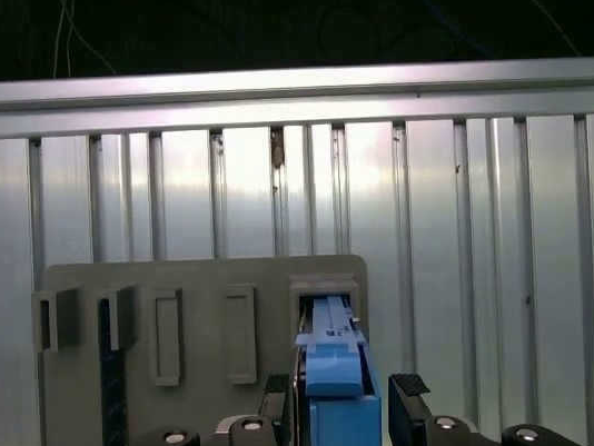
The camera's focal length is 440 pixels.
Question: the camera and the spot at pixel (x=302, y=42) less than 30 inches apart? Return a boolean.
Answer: false

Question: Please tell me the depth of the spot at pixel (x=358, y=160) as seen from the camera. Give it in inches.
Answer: 11.3

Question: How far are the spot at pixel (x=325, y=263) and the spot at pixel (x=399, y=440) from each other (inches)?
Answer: 6.1

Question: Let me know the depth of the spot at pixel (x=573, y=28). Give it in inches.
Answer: 42.5

